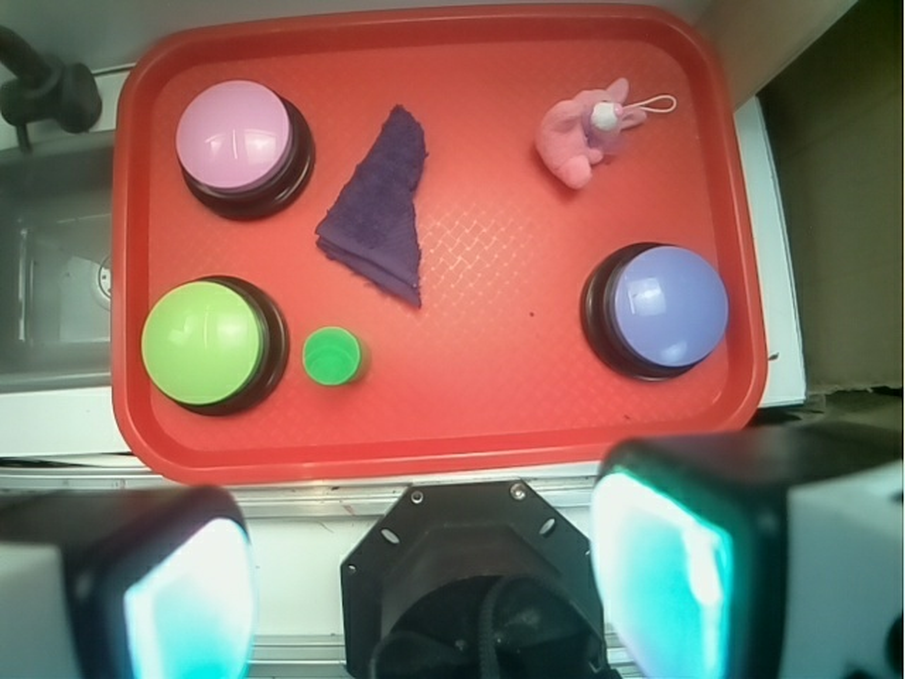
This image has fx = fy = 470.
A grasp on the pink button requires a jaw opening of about 69 mm.
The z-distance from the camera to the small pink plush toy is 281 mm.
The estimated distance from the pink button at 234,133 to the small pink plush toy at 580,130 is 210 mm.
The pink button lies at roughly 272 mm from the camera.
